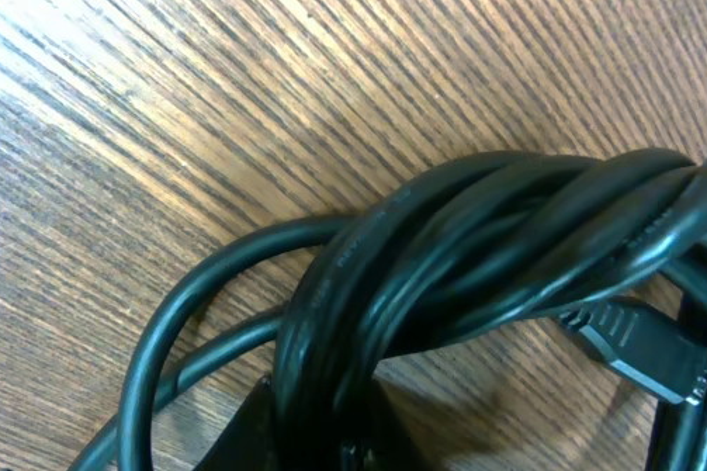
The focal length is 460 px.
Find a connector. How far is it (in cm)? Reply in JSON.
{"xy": [627, 336], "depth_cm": 9.3}
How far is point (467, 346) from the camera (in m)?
0.107
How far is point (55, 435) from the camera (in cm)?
9.2
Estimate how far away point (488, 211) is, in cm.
7.3
